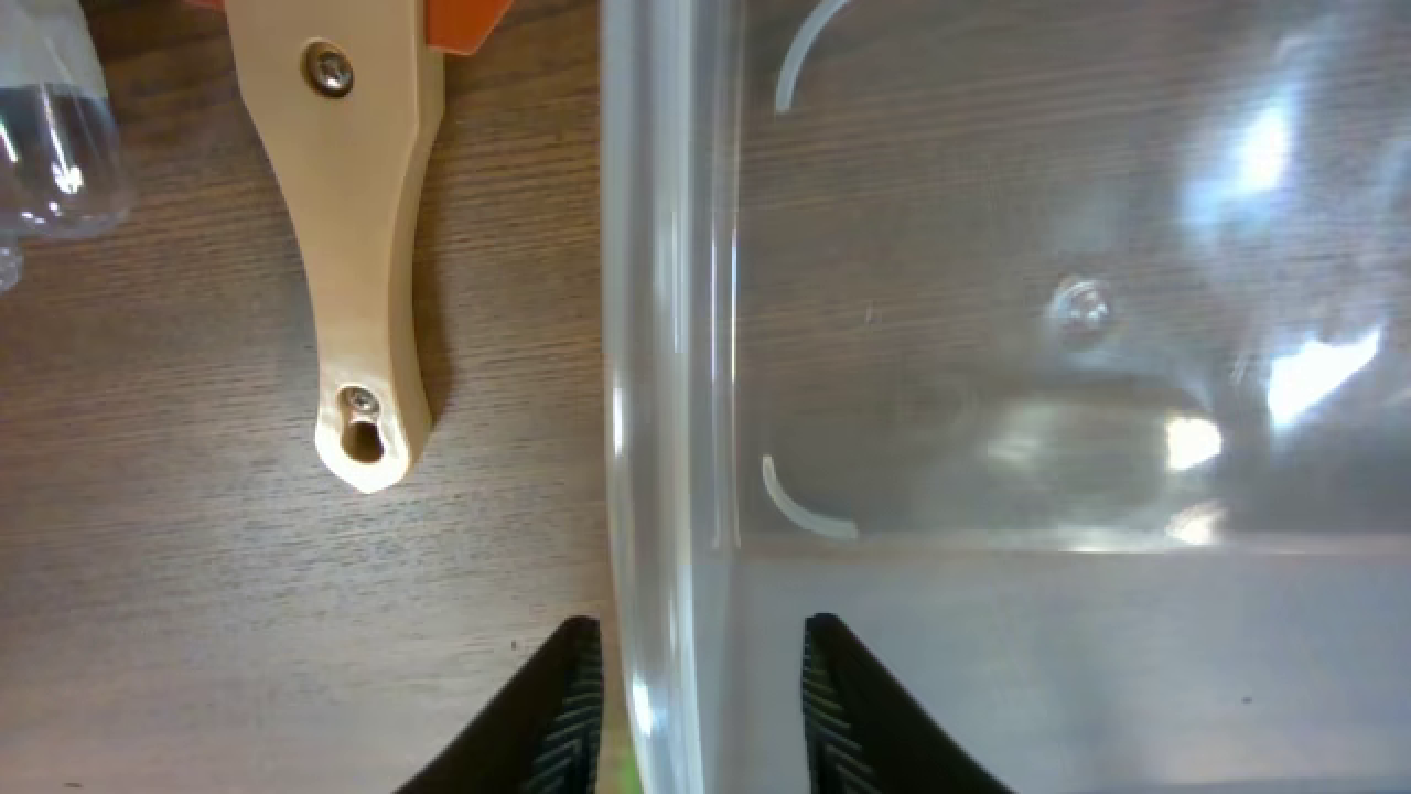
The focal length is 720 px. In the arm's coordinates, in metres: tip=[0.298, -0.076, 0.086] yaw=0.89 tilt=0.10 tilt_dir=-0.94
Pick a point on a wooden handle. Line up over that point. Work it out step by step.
Wooden handle: pixel (349, 135)
Spot straight below the gripper: (715, 328)
Error right in the picture ≈ -0.073 m
Error up in the picture ≈ 0.049 m
Picture right, in the arm's axes = (cos(yaw), sin(yaw)) = (cos(0.89), sin(0.89)) = (0.629, 0.777)
Picture up, in the arm's axes = (-sin(yaw), cos(yaw)) = (-0.777, 0.629)
Move = error right × picture right + error up × picture up = -0.073 × (0.629, 0.777) + 0.049 × (-0.777, 0.629) = (-0.084, -0.026) m
Target = tip + move = (0.298, -0.076) + (-0.084, -0.026) = (0.214, -0.102) m
Distance to move = √((-0.084)² + (-0.026)²) = 0.088 m
Already lined up (within 0.02 m)? 0.088 ≥ 0.02, so no
